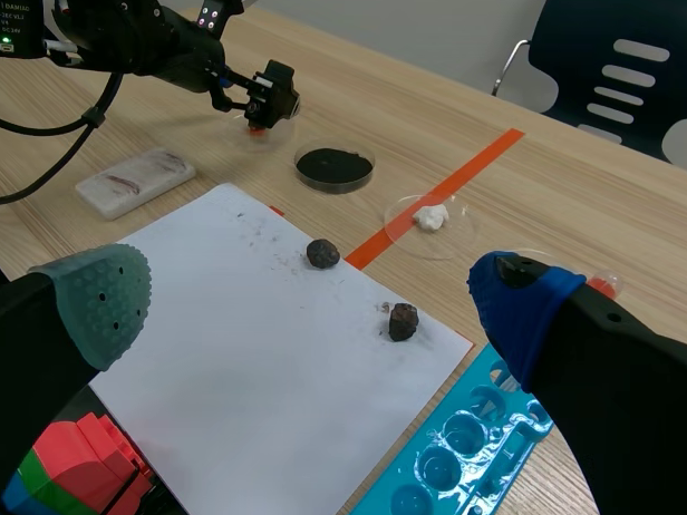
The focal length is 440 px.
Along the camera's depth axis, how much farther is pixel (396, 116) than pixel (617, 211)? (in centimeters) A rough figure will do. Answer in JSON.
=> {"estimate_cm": 13}
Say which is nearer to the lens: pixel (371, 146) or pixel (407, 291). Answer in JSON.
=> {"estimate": "pixel (407, 291)"}
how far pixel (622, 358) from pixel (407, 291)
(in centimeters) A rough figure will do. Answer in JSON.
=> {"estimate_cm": 30}
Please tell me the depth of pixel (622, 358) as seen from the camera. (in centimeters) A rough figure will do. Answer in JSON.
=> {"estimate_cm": 7}
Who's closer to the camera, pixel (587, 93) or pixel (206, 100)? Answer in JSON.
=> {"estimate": "pixel (206, 100)"}
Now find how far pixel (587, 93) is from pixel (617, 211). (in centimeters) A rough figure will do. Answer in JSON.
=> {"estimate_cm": 80}
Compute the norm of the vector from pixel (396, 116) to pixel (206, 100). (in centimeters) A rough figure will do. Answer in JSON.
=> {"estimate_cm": 26}
